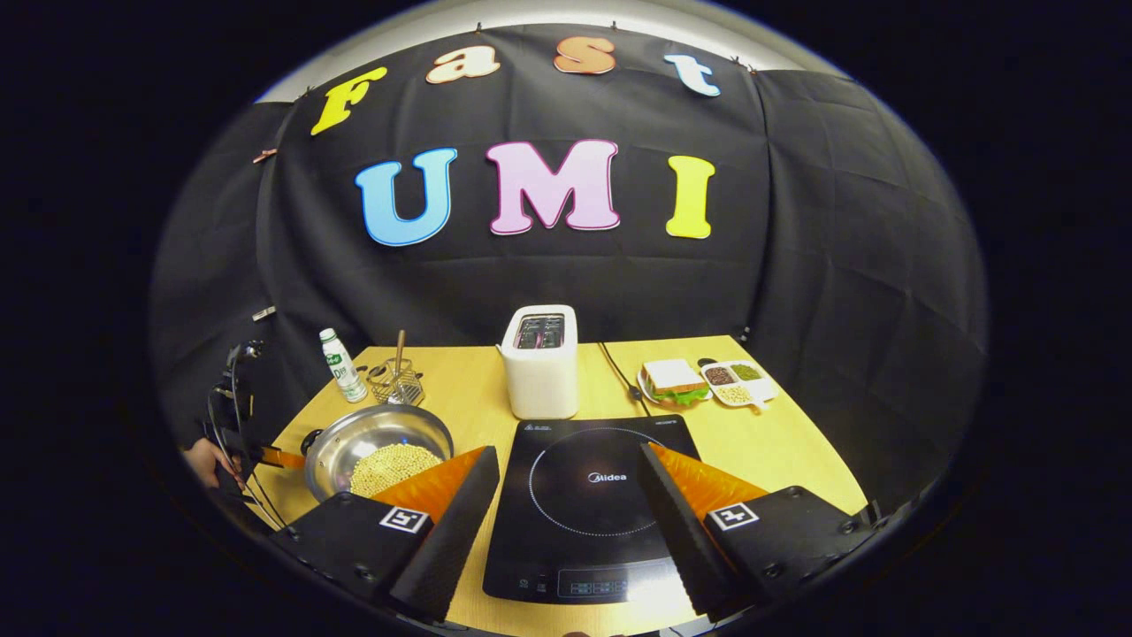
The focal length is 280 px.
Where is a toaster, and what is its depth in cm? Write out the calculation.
Location: (540, 339)
Opposite edges: (504, 363), (577, 361)
Size in pixels = sqrt((577 - 504)^2 + (363 - 361)^2) = 73 px
Actual size ≈ 11.8 cm
Depth = focal length * actual size / size in pixels = 280 * 11.8 / 73 = 45.3 cm
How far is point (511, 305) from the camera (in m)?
0.849
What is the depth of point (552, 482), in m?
0.322
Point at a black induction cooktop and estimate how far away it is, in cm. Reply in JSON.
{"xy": [552, 520], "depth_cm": 26.4}
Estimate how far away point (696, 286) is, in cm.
87.3
